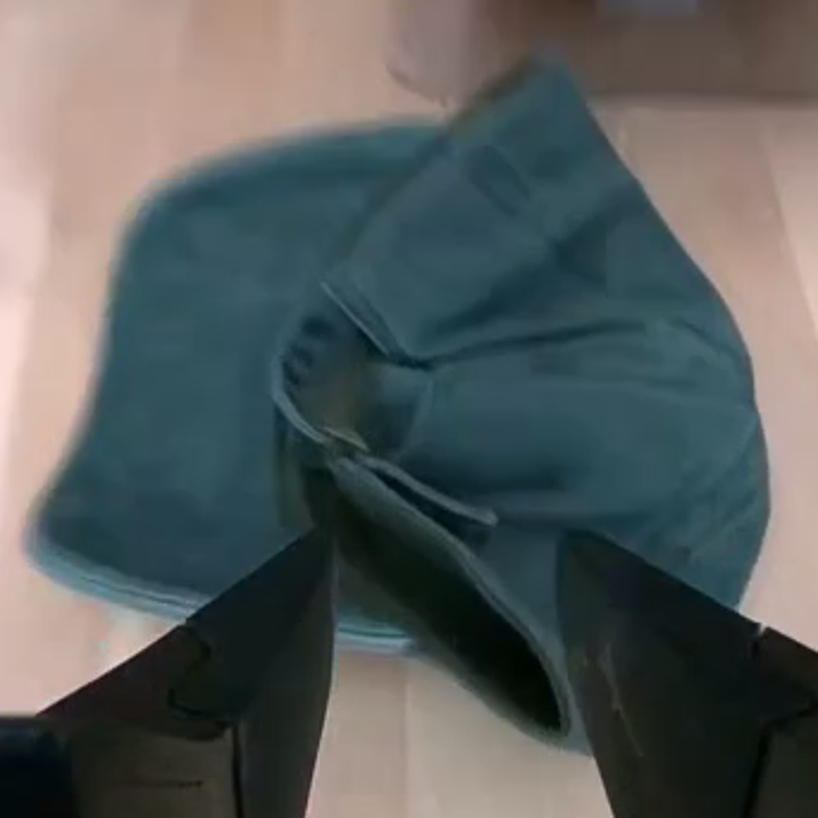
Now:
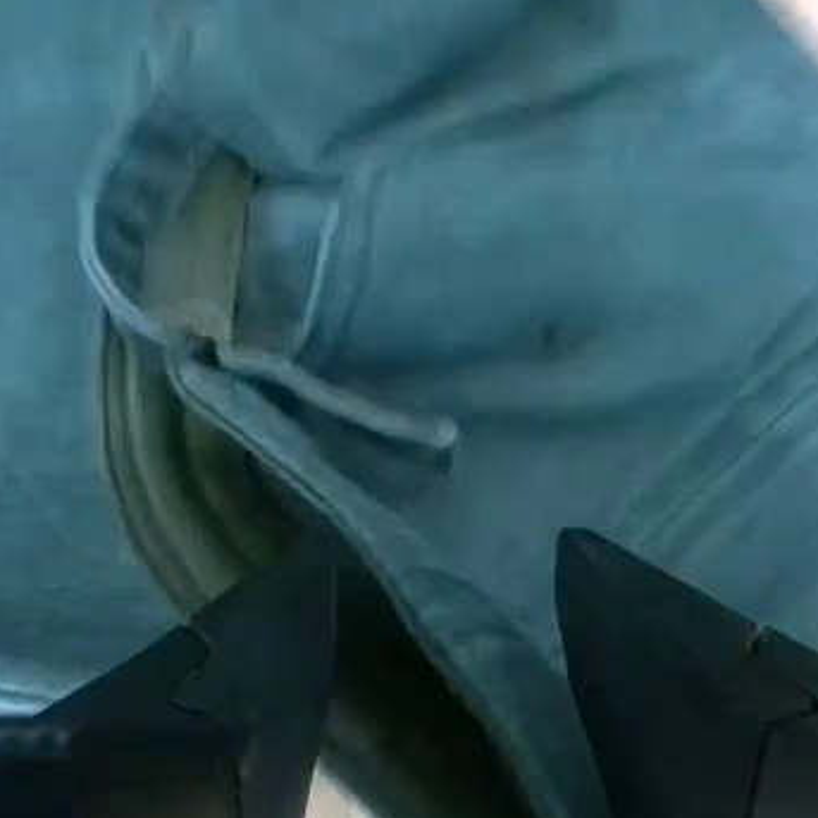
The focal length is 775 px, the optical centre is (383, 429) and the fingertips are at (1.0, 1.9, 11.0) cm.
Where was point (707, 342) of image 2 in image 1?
[642, 488]
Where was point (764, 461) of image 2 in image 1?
[677, 558]
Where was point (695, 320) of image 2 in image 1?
[635, 475]
